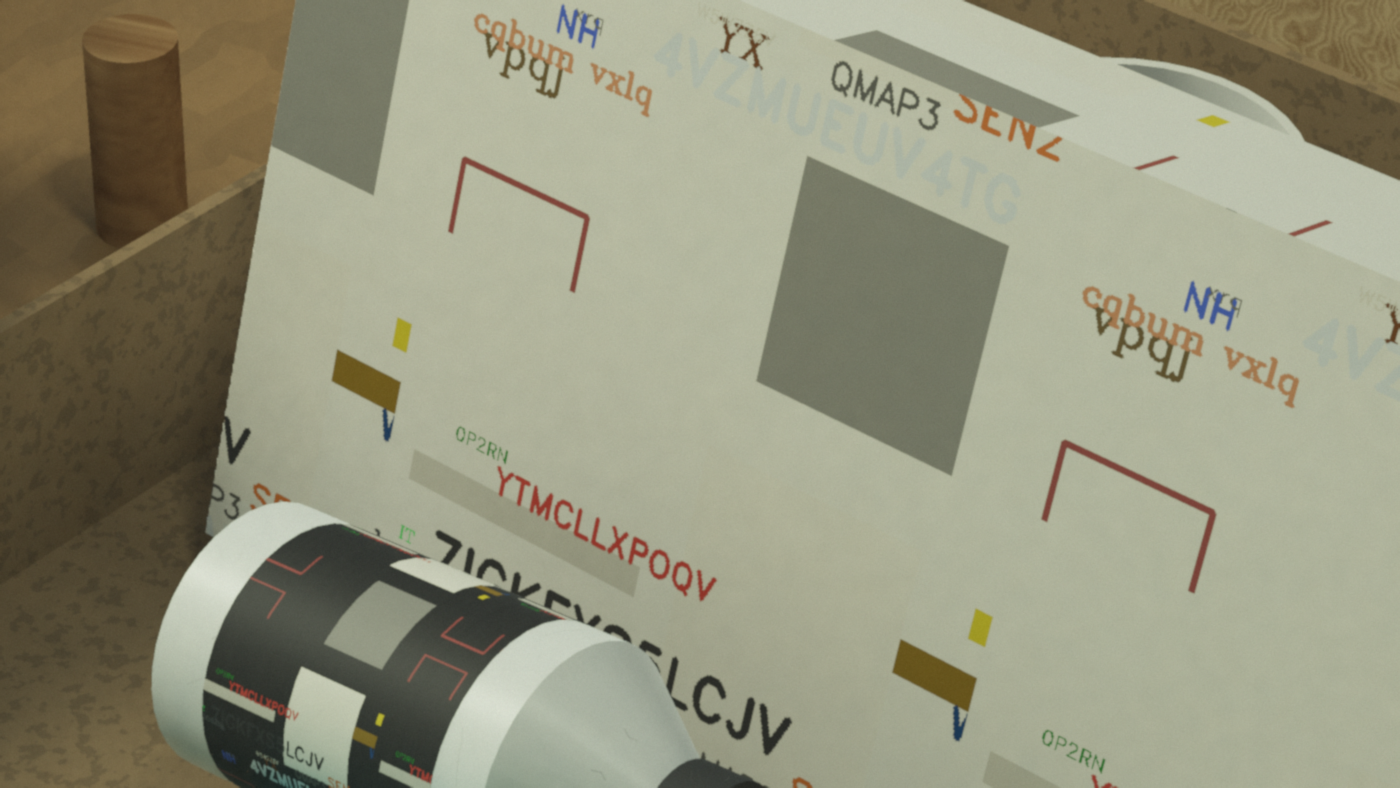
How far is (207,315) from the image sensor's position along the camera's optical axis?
101.2 centimetres

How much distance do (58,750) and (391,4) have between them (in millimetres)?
192

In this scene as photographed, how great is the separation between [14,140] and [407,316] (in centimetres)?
27.1

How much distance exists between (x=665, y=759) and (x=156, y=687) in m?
0.12

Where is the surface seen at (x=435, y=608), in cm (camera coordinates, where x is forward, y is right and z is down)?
(82.5, -5.5, 4.4)

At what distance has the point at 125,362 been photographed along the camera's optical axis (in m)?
0.99

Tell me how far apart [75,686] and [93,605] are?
0.101 feet

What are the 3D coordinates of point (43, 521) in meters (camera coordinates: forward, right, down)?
(0.992, -0.163, 0.032)

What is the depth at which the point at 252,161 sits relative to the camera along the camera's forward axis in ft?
3.78

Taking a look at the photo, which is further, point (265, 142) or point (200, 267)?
point (265, 142)

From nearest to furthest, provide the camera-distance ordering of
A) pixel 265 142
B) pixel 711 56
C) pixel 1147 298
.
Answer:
pixel 1147 298
pixel 711 56
pixel 265 142

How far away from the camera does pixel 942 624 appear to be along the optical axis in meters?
0.85

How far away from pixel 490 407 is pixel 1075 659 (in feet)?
0.53

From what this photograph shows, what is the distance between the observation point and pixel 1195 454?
808 mm

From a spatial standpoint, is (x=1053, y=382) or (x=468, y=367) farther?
(x=468, y=367)

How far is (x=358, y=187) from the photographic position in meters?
0.93

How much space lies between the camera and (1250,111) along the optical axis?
1.04 meters

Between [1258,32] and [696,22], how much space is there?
472 mm

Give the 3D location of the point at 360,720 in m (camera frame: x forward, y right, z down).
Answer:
(0.816, -0.069, 0.067)

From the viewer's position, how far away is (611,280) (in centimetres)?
88.9

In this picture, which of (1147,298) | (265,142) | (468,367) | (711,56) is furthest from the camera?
(265,142)

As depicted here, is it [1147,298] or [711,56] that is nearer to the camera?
[1147,298]

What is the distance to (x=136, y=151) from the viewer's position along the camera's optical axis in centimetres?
109.4
